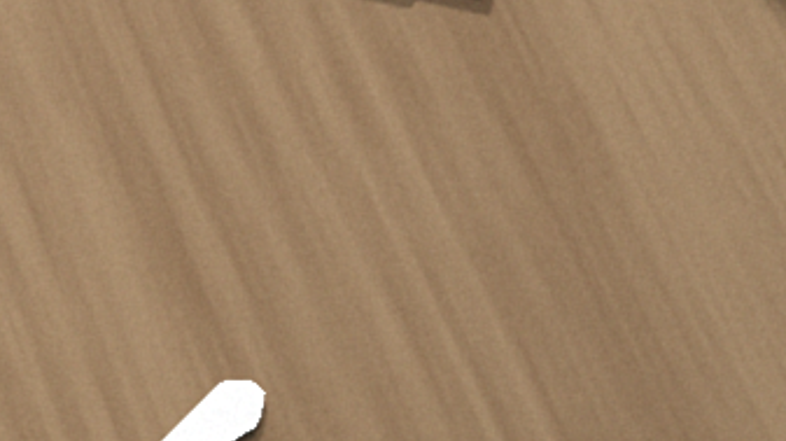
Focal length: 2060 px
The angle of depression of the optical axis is 68°.
